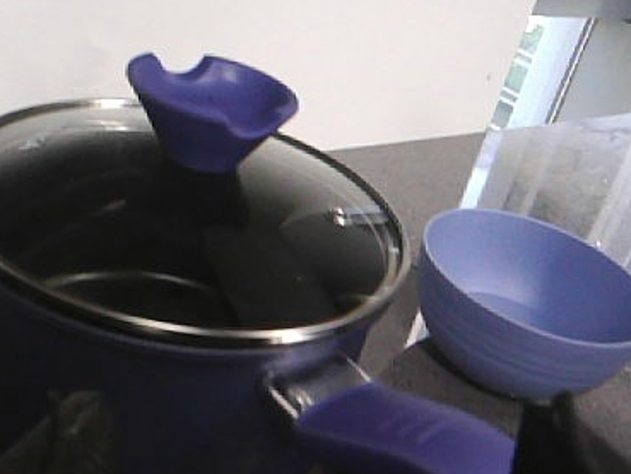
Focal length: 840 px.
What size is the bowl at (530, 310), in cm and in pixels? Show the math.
Real span ≈ 12.6 cm
Edge pixels: (421, 256), (629, 360)
Span in pixels = √((629 − 421)² + (360 − 256)²) = 233 px
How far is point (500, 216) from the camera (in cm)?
56.5
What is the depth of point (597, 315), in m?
0.55
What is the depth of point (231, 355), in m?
0.24
